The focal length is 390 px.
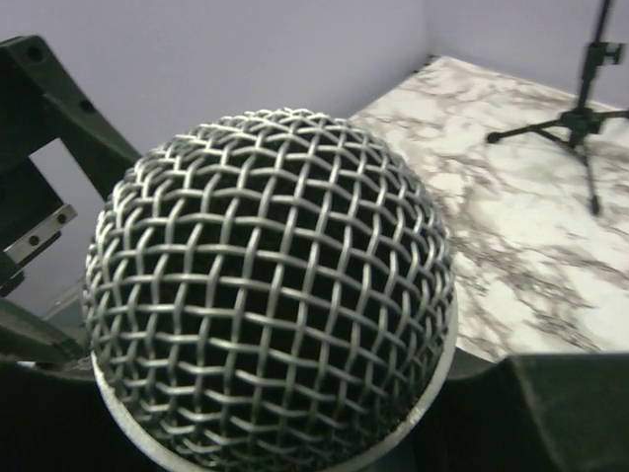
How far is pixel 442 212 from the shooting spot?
541 millimetres

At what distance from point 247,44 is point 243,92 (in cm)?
7.5

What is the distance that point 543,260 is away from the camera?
452 mm

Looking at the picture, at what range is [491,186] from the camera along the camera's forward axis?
544 mm

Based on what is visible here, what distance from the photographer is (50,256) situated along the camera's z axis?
64.9 centimetres

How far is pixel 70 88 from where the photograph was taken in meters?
0.204

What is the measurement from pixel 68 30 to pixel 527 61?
2.277 ft

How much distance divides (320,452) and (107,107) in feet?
2.093

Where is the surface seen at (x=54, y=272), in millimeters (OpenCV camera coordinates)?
(-449, 62, 667)

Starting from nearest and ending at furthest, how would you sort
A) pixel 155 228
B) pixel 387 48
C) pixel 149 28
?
pixel 155 228 → pixel 149 28 → pixel 387 48

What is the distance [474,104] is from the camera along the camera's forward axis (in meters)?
0.663

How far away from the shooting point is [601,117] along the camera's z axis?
0.482 metres

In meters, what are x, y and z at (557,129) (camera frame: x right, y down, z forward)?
(0.346, -0.151, 0.544)

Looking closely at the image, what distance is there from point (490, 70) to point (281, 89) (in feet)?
1.261

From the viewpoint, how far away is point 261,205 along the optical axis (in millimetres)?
61

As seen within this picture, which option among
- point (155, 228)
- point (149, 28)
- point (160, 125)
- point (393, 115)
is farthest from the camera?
point (393, 115)

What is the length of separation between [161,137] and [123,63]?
121 mm

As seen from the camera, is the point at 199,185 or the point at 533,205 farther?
the point at 533,205

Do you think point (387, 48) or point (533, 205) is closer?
point (533, 205)

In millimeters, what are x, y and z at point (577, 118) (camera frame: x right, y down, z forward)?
(330, -147, 480)

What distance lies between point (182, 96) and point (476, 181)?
0.472 m

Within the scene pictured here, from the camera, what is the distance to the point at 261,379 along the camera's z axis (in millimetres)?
56

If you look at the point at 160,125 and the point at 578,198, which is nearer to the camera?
the point at 578,198
